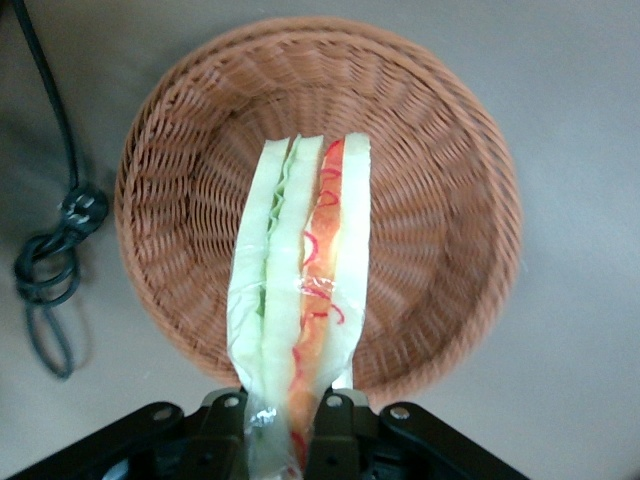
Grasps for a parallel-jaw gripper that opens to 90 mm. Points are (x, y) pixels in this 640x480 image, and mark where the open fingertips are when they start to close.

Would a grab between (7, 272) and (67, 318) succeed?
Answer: No

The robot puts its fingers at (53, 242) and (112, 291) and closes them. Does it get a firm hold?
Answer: No

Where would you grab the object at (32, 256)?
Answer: [[36, 220], [87, 257]]

